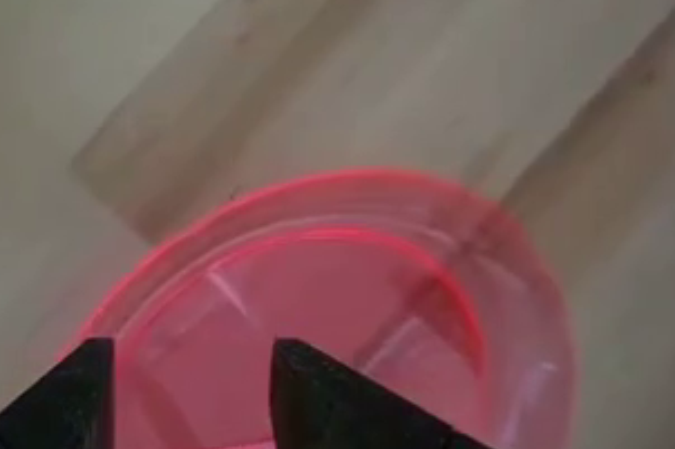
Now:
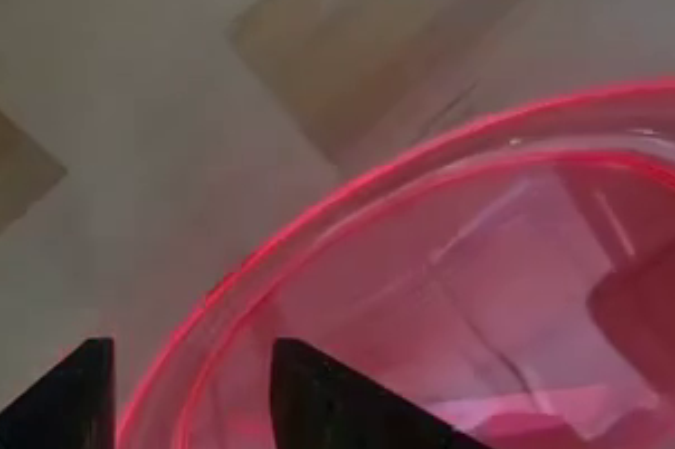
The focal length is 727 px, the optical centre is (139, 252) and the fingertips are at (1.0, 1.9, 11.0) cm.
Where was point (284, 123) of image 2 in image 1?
[115, 219]
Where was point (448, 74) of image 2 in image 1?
[221, 177]
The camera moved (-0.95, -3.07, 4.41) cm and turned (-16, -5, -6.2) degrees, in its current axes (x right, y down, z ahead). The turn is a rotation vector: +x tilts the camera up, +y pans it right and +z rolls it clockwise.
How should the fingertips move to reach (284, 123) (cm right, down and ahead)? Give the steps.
Same point in image 1: (115, 219)
Lens distortion: small
Without the rotation = (115, 219) rotated by (16, 5, 6.2) degrees = (195, 8)
Parallax in y = 8 − 123 = -115 px
Pixels from centre = 8 − 252 = -244 px
Depth = (focal length × move down − pixels from centre × move ahead) / parallax = (727 × (-3.07) − (-244) × 4.41) / (-115) = (-2231.89 − (-1076.04)) / (-115) = -1155.85 / (-115) = 10.1 cm
Right of the camera = (x − centre x) × depth / focal length = (284 − 139) × 10.1 / 727 = 2.0 cm
Down from the camera = (y − centre y) × depth / focal length = (123 − 252) × 10.1 / 727 = -1.8 cm
Offset = (right, down, depth) − fingertips = (2.0, -1.8, 10.1) − (1.0, 1.9, 11.0) = (1.0, -3.7, -0.9) cm
Between the fingers? no
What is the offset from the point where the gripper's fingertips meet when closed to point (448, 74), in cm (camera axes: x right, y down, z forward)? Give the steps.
Same point in image 1: (221, 177)
Lens distortion: small
Without the rotation = (221, 177) rotated by (16, 5, 6.2) degrees = (315, -29)
Parallax in x = 315 − 448 = -133 px
Pixels from centre = 315 − 139 = 176 px
Depth = (focal length × move right − pixels from centre × move ahead) / parallax = (727 × (-0.95) − 176 × 4.41) / (-133) = (-690.65 − 776.16) / (-133) = -1466.81 / (-133) = 11.0 cm
Right of the camera = (x − centre x) × depth / focal length = (448 − 139) × 11.0 / 727 = 4.7 cm
Down from the camera = (y − centre y) × depth / focal length = (74 − 252) × 11.0 / 727 = -2.7 cm
Offset = (right, down, depth) − fingertips = (4.7, -2.7, 11.0) − (1.0, 1.9, 11.0) = (3.7, -4.6, 0.0) cm
Between the fingers? no
